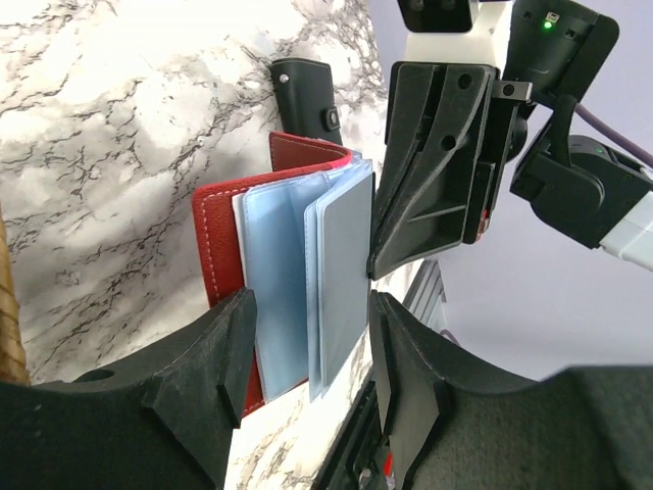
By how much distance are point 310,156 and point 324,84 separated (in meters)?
0.202

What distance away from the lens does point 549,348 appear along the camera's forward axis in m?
0.706

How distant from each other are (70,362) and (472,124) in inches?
9.50

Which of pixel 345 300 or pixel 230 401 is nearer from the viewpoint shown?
pixel 230 401

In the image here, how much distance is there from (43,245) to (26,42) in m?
0.094

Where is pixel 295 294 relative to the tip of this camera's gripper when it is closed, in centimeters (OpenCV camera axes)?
(-0.7, -0.1, 1.0)

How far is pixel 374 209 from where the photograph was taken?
21.1 cm

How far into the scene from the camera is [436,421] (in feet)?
0.213

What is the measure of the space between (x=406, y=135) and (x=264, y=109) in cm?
15.5

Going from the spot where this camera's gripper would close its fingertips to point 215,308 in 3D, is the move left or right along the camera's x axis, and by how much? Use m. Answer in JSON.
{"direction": "left", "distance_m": 0.028}

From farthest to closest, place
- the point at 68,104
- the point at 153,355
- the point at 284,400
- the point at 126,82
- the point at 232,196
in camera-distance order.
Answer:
the point at 284,400 → the point at 126,82 → the point at 68,104 → the point at 232,196 → the point at 153,355

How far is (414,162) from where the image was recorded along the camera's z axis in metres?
0.214

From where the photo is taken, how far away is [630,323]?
62.4 centimetres

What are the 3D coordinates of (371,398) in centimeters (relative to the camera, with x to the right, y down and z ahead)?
(5.0, 17.6, 47.2)

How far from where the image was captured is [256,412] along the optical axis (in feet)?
1.001

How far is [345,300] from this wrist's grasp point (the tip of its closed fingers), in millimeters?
31

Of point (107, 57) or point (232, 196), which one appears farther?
point (107, 57)

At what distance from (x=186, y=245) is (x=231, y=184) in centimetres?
13.5

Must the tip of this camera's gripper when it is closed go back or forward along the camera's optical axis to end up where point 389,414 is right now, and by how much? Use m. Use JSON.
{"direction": "back", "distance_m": 0.031}

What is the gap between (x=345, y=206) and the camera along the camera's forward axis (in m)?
0.156

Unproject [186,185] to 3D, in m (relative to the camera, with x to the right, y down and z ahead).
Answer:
(-0.093, -0.042, 0.257)

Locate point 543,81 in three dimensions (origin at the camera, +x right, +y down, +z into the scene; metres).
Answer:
(0.140, -0.111, 0.260)

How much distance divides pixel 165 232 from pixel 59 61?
0.100m

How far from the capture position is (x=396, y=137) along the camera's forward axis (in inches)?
8.84

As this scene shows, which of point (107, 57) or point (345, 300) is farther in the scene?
point (107, 57)

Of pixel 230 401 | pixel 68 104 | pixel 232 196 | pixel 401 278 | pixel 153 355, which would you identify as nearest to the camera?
pixel 153 355

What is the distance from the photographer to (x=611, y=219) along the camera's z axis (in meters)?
0.276
